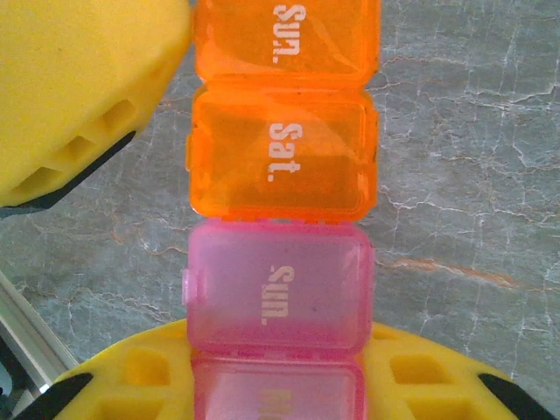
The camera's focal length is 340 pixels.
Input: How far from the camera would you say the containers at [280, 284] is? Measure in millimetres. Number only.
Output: 70
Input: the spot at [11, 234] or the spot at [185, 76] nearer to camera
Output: spot at [185, 76]
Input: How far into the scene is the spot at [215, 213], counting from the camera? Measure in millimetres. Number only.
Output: 73
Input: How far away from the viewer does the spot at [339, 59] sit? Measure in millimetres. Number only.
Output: 72
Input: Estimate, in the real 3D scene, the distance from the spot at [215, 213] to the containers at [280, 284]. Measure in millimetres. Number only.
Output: 20
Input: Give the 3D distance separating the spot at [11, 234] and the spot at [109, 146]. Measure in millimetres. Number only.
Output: 265
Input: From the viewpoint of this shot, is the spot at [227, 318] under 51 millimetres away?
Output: No.
